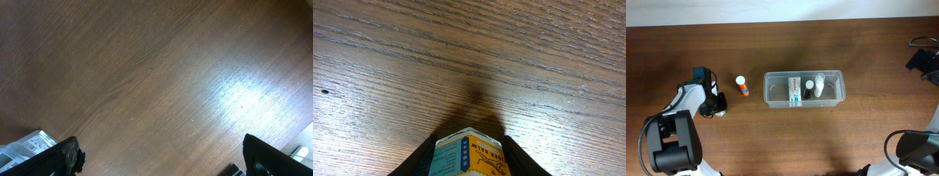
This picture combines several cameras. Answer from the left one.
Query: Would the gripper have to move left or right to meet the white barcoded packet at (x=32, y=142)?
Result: left
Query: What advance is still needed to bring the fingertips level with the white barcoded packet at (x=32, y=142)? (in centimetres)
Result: Close to 15.3 centimetres.
